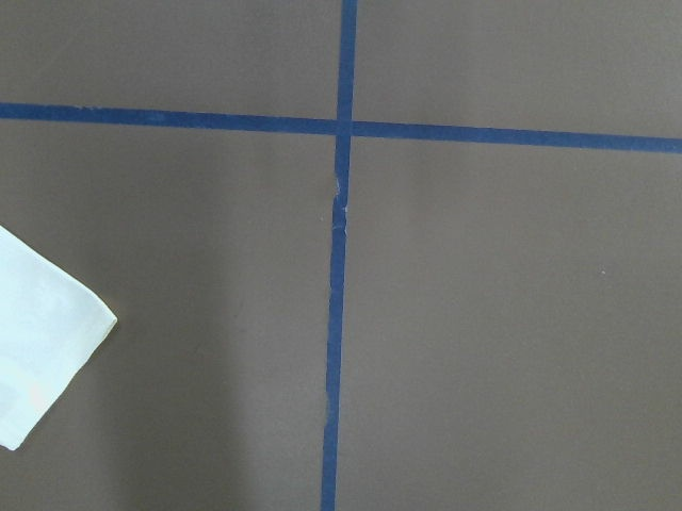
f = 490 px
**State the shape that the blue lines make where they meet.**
A cross

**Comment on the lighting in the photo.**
Dim and fairly even, with soft shadows

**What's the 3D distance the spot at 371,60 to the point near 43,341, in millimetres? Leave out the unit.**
282

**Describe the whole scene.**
The view shows a flat grey-brown surface crossed by two blue lines, one running up and down and the other running side to side. A flat, pale piece of material with a pointed corner enters from the left edge. The rest of the surface is mostly bare, apart from a few small specks.

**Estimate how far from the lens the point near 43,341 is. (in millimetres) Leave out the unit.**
320

